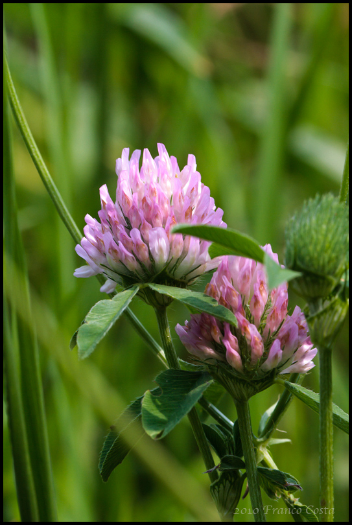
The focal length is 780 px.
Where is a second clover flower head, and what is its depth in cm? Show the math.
Pixel: (253, 331)
Opposite edges: (227, 256), (266, 387)
Size in the image = √((266 - 227)² + (387 - 256)²) = 137 px
Real size ≈ 2.3 cm
Depth = focal length · real size / size in the image = 780 · 2.3 / 137 = 13.1 cm
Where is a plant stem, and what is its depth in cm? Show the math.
Pixel: (192, 412)
Opposite edges: (157, 308), (214, 479)
Size in the image = √((214 - 157)² + (479 - 308)²) = 180 px
Real size ≈ 3.1 cm
Depth = focal length · real size / size in the image = 780 · 3.1 / 180 = 13.4 cm
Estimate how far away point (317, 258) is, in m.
0.11
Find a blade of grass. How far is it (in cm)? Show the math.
Pixel: (13, 351)
Opposite edges: (3, 92), (23, 520)
Size in the image = √((23 - 3)² + (520 - 92)²) = 428 px
Real size ≈ 8.5 cm
Depth = focal length · real size / size in the image = 780 · 8.5 / 428 = 15.5 cm
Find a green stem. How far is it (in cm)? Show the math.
Pixel: (69, 217)
Opposite edges: (4, 59), (222, 422)
Size in the image = √((222 - 4)² + (422 - 59)²) = 423 px
Real size ≈ 7.8 cm
Depth = focal length · real size / size in the image = 780 · 7.8 / 423 = 14.4 cm
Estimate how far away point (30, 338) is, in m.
0.17
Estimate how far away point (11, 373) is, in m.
0.15
